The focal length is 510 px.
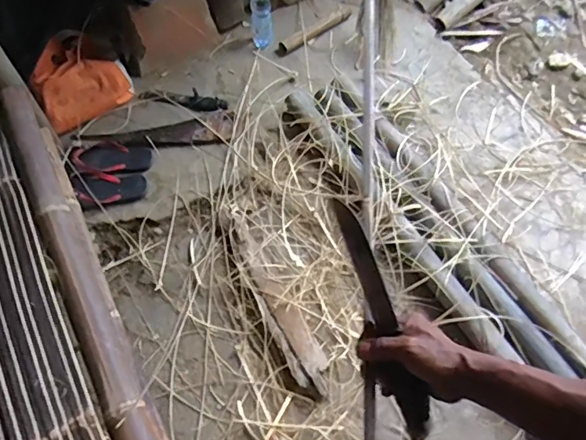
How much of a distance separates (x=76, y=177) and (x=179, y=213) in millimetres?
281

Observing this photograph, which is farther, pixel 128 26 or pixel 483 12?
pixel 483 12

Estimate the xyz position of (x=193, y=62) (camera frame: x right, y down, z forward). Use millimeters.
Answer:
(-312, -499, 1620)

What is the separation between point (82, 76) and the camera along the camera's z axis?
1.521 meters

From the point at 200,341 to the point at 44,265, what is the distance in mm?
419

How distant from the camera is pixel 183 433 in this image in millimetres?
1226

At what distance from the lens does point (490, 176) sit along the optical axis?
146.3 centimetres

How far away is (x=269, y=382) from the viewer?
125.8 cm

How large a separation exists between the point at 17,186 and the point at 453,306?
1036 millimetres

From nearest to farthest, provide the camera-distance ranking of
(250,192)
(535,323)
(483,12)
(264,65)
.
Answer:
(535,323)
(250,192)
(264,65)
(483,12)

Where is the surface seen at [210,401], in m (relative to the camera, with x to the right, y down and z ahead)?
(-0.195, 0.431, 1.253)

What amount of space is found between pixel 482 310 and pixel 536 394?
2.654 feet

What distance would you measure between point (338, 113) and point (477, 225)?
0.518 metres

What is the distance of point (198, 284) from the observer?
1.376 m

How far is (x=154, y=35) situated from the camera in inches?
61.22

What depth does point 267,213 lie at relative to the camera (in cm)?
143.9

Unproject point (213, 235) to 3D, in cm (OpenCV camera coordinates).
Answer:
(-21.8, 4.2, 143.5)

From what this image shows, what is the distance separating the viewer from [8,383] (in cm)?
95.9

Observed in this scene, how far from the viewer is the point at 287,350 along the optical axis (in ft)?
4.124

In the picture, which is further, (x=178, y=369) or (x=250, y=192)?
(x=250, y=192)

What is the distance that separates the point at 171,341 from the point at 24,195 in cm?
47.9

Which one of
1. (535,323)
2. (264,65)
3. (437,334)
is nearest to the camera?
(437,334)

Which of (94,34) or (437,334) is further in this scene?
(94,34)
